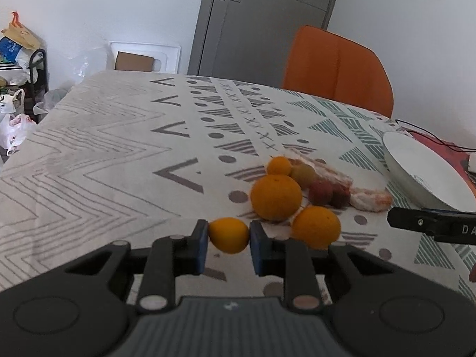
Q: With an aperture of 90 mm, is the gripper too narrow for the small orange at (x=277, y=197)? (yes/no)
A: no
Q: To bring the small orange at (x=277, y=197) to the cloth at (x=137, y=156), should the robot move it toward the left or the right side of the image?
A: left
